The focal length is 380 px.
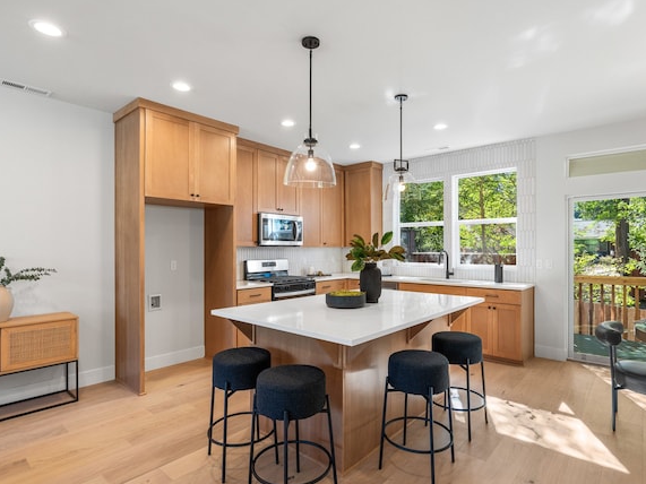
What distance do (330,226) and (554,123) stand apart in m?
3.16

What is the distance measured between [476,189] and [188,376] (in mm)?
4227

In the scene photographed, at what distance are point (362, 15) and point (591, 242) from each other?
3.71 m

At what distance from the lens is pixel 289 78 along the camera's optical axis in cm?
300

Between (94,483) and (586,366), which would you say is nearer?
(94,483)

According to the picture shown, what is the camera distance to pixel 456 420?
2842 mm

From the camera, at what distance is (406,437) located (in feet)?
8.43

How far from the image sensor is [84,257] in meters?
3.63

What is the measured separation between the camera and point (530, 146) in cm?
454

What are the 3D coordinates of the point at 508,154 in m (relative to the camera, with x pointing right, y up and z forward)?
(2.34, 1.10, 4.72)

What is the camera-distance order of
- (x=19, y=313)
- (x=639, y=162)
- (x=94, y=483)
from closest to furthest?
1. (x=94, y=483)
2. (x=19, y=313)
3. (x=639, y=162)

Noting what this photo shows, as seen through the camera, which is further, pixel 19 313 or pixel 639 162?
pixel 639 162

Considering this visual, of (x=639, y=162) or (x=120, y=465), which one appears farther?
(x=639, y=162)

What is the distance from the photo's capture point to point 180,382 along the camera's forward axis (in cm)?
371

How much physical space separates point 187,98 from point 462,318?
381cm

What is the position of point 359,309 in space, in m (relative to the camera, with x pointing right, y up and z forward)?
(0.25, -0.47, 2.61)

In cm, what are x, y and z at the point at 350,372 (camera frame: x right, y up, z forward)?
(16, -77, 220)

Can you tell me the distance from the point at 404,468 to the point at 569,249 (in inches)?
133

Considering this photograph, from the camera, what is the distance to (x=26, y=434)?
2.72m

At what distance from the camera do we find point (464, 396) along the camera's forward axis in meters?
3.30

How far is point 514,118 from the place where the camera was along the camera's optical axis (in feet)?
12.6

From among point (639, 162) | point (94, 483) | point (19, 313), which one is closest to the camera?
point (94, 483)

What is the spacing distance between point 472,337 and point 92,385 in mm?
3484
